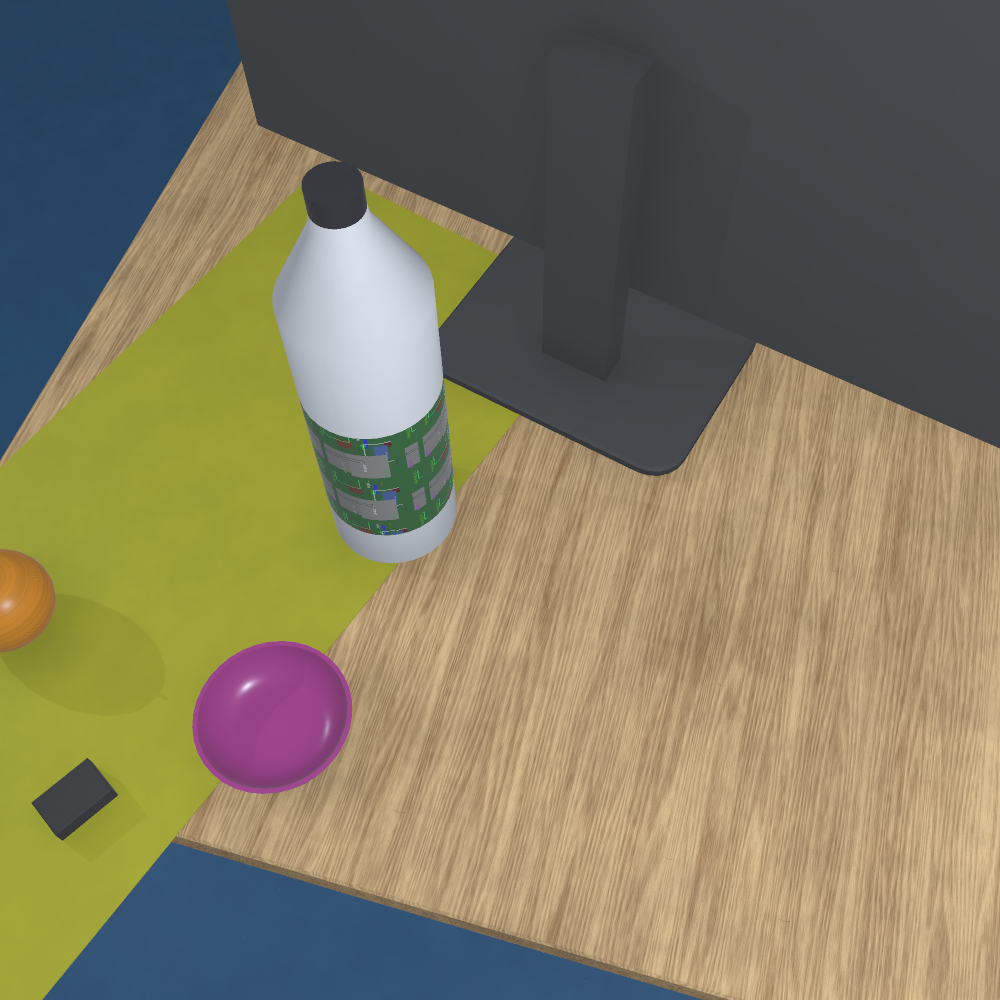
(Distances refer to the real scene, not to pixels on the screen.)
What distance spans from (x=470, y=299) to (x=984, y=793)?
1.678ft

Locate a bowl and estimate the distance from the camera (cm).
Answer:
[272, 717], 73.0 cm

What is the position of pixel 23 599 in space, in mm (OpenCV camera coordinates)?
(-305, 64, 723)

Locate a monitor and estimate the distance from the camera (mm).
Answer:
(676, 191), 704 mm

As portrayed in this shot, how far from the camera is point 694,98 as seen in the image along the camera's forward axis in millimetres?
642

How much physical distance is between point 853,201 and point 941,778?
1.173ft

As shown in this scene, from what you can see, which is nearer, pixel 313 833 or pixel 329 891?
pixel 313 833

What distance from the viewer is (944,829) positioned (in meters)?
0.690

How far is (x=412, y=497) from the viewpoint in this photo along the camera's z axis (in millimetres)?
724

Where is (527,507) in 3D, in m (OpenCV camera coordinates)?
(0.020, 0.005, 0.812)

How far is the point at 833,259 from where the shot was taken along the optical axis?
0.677 m

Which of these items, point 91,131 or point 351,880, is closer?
point 351,880

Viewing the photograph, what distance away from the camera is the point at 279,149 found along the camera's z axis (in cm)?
100.8

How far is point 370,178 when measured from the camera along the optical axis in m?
0.987

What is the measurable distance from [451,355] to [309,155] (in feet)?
0.884

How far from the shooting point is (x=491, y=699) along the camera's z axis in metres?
0.738

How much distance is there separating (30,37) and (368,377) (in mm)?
2363

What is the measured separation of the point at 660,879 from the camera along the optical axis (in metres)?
0.678

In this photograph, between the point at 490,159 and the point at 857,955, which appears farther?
the point at 490,159
